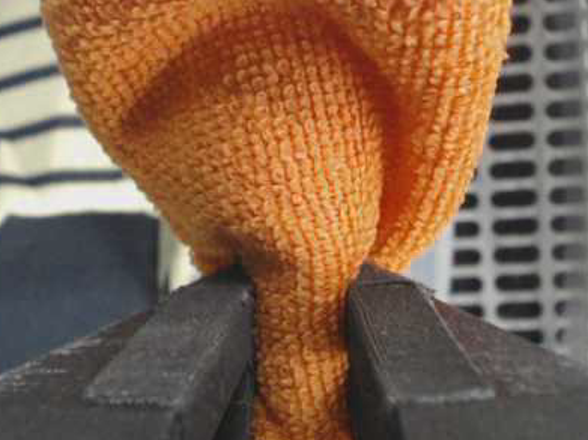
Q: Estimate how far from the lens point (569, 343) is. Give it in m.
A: Roughly 0.464 m.
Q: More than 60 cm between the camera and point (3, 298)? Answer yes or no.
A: no
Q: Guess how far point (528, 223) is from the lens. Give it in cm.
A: Looks like 47.3 cm.
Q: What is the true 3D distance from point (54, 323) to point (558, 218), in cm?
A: Around 24.9 cm, point to point.
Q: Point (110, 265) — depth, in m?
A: Around 0.362 m.
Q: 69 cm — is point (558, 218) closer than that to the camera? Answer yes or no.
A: yes
